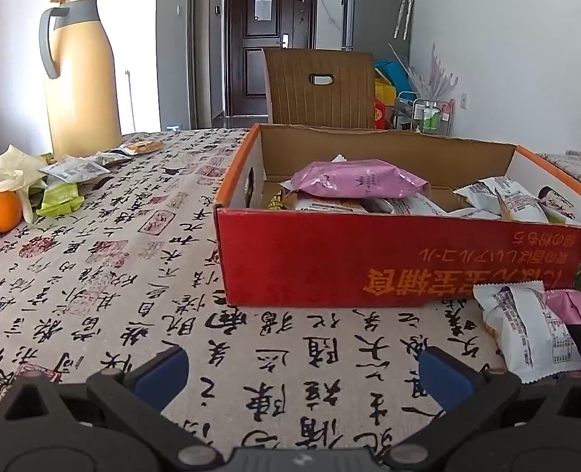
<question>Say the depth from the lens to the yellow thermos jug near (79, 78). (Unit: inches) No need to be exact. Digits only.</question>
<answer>20</answer>
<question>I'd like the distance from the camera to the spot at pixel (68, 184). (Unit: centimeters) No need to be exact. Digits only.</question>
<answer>38</answer>
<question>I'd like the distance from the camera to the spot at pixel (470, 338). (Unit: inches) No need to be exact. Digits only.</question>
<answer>8</answer>
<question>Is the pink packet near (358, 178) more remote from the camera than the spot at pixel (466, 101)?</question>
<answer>nope</answer>
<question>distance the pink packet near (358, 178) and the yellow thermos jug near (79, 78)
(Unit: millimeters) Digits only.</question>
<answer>539</answer>
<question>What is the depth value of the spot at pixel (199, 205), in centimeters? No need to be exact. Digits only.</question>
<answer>37</answer>
